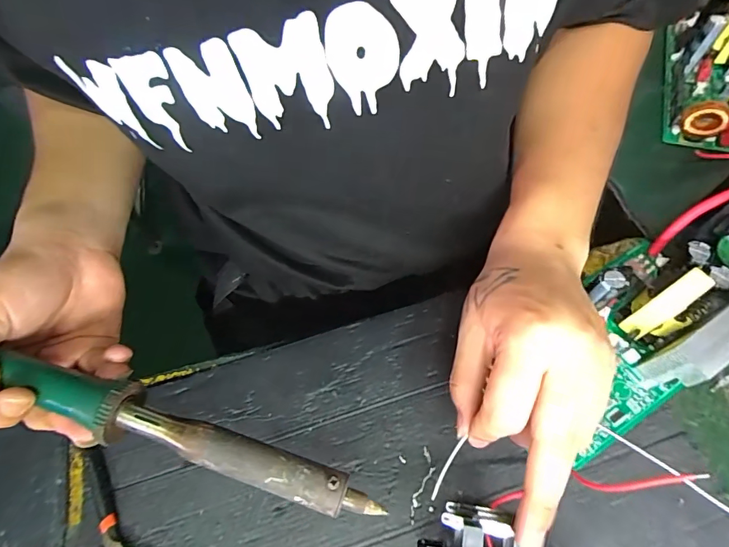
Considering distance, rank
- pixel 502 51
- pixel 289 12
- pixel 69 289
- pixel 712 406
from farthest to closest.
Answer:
pixel 712 406 → pixel 69 289 → pixel 502 51 → pixel 289 12

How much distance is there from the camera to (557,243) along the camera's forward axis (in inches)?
10.68

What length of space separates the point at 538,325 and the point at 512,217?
93 mm

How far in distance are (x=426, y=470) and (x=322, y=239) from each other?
0.179 m

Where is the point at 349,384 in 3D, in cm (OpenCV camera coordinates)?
(-1.2, 8.4, 32.4)

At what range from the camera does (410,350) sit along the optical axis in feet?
1.088

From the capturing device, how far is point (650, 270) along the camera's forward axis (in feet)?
1.141

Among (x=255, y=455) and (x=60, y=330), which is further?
(x=60, y=330)

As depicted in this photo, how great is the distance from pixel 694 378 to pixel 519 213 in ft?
0.477

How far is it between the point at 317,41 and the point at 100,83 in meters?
0.119

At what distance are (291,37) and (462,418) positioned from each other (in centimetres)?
22.0

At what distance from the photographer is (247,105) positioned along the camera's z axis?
0.226 m

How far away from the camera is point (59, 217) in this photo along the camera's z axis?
26.8 centimetres

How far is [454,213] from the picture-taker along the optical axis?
317 millimetres

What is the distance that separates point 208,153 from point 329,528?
0.255m

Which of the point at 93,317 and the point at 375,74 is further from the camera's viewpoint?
the point at 93,317

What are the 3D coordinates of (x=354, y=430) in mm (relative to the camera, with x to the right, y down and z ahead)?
(-7, 113, 309)

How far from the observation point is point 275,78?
21.6 cm

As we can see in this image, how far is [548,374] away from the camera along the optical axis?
8.52 inches

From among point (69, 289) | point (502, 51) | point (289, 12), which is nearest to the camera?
point (289, 12)

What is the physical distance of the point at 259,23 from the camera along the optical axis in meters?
0.193

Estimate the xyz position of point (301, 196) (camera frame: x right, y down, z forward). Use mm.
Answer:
(-42, -51, 285)

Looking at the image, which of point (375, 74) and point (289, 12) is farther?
point (375, 74)
